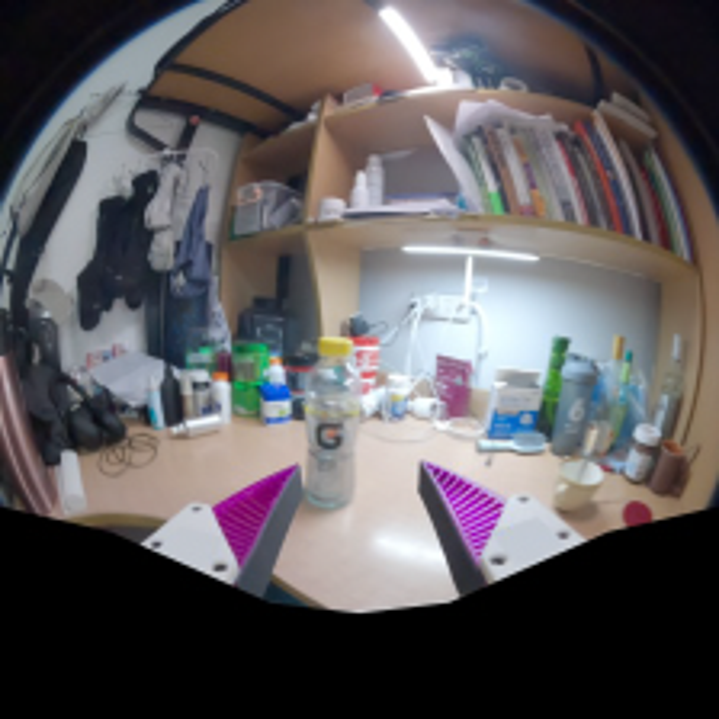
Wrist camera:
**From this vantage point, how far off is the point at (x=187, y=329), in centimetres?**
Estimated at 69.7 centimetres.

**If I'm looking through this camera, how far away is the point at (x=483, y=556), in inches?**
2.4 inches.

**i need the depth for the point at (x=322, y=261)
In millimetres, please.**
Somewhere near 703 millimetres.

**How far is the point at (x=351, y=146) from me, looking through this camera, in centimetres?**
Looks like 70.4 centimetres.

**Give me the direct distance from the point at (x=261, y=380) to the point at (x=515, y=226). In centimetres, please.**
Best guess: 63.6 centimetres.

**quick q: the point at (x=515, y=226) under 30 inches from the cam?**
yes

